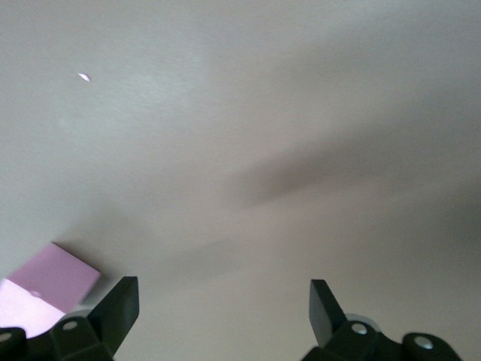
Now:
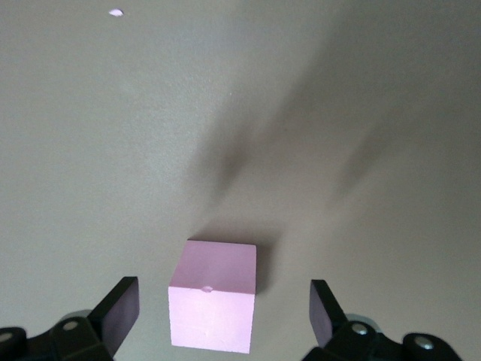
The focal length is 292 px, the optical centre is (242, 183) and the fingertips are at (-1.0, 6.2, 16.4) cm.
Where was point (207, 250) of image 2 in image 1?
[60, 259]
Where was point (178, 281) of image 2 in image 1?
[17, 277]
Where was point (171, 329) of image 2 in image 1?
out of view
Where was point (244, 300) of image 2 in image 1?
[55, 314]
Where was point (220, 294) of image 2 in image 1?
[42, 303]
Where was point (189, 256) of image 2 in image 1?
[42, 258]
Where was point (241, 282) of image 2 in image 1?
[64, 300]
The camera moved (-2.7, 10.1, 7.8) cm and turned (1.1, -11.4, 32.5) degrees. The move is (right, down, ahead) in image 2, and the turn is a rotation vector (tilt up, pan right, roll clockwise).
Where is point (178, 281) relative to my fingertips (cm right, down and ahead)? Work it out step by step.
In image 1: (17, 277)
Lens distortion: small
With the camera's turn undone = (17, 277) rotated by (-1.1, 11.4, -32.5) degrees = (170, 355)
Disparity in y = 355 - 281 = 74 px
Pixels from centre = 355 - 183 = 172 px
Depth = (focal length * move down - pixels from centre * move ahead) / disparity = (292 * 10.1 - 172 * 7.8) / 74 = (2949.2 - 1341.6) / 74 = 1607.6 / 74 = 21.7 cm
Right of the camera = (x - centre x) * depth / focal length = (178 - 242) * 21.7 / 292 = -4.8 cm
Down from the camera = (y - centre y) * depth / focal length = (281 - 183) * 21.7 / 292 = 7.3 cm
From the fingertips = (right, down, depth) - fingertips = (-4.8, 7.3, 21.7) - (-1.0, 6.2, 16.4) = (-3.8, 1.1, 5.3) cm
Between the fingers? no
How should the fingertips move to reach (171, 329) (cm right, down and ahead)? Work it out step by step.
In image 1: out of view, so can't triangulate
Depth ≈ 21.8 cm
Right of the camera = (x - centre x) * depth / focal length = (171 - 242) * 21.8 / 292 = -5.3 cm
Down from the camera = (y - centre y) * depth / focal length = (329 - 183) * 21.8 / 292 = 10.9 cm
From the fingertips = (right, down, depth) - fingertips = (-5.3, 10.9, 21.8) - (-1.0, 6.2, 16.4) = (-4.3, 4.7, 5.4) cm
Between the fingers? no
